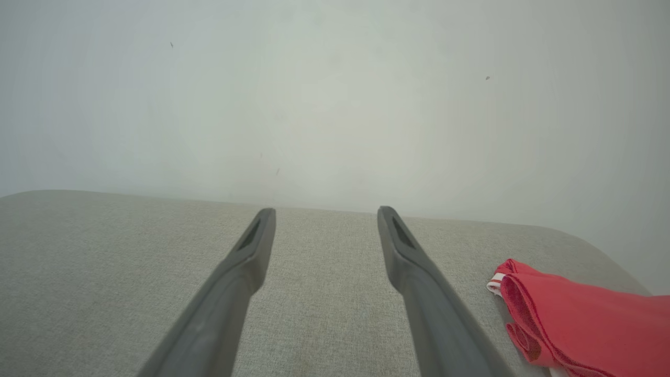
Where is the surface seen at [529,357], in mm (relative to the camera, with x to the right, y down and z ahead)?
(139, 121, 175)

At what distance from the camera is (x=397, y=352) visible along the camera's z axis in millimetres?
181

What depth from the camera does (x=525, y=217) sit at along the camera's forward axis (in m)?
0.458

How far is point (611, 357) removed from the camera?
15.4cm

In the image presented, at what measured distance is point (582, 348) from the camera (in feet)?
0.529

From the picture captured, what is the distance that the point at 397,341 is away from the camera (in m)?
0.187

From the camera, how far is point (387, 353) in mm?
179

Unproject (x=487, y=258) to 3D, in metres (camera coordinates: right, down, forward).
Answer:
(0.173, 0.081, 0.287)

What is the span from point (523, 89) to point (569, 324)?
1.077 ft

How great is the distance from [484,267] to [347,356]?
18.3 centimetres

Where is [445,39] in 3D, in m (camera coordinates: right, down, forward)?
(0.161, -0.211, 0.364)

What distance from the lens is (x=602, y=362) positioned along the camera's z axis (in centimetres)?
15.3

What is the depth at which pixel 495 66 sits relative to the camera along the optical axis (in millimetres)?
364

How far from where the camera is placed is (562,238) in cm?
35.2
